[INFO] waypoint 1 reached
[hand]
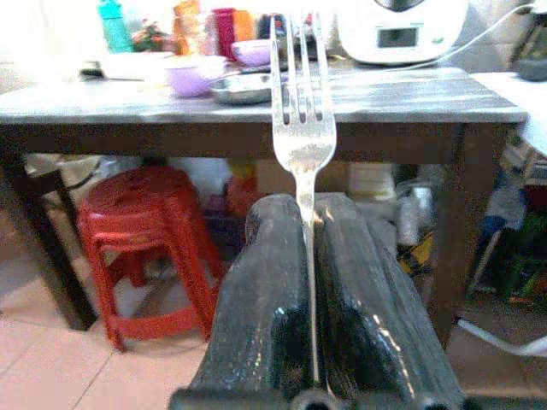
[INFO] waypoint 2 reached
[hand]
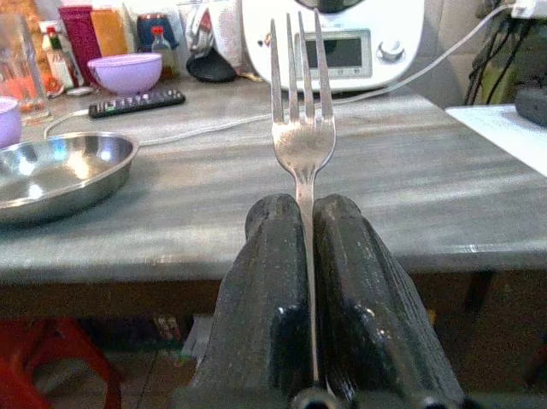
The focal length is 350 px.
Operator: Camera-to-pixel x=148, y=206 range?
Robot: Around 28.9 centimetres.
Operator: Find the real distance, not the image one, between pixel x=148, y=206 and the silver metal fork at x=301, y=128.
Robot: Around 20.3 centimetres.
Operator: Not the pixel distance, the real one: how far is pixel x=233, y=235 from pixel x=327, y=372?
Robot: Around 18.3 centimetres.
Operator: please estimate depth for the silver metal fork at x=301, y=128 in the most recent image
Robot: Around 12.4 centimetres.
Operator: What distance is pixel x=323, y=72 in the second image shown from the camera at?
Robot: Around 14.8 centimetres.
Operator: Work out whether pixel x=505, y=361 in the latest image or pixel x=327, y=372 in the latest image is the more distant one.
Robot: Pixel x=505, y=361 in the latest image.
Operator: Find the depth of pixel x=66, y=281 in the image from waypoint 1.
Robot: Around 102.5 centimetres.
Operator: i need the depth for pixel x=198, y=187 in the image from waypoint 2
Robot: Around 31.4 centimetres.
